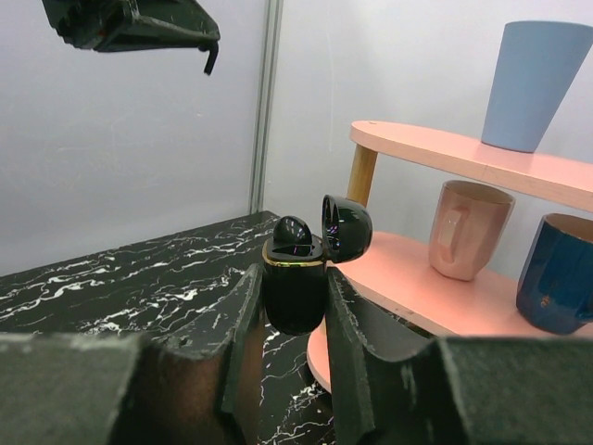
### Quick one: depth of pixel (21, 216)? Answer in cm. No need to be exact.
67 cm

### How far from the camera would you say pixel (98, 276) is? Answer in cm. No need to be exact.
69 cm

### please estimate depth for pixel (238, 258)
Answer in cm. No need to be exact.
82 cm

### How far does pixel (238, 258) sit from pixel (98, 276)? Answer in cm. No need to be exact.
28 cm

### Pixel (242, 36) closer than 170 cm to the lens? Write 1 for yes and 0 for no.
1

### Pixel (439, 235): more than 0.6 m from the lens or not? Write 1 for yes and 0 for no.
0

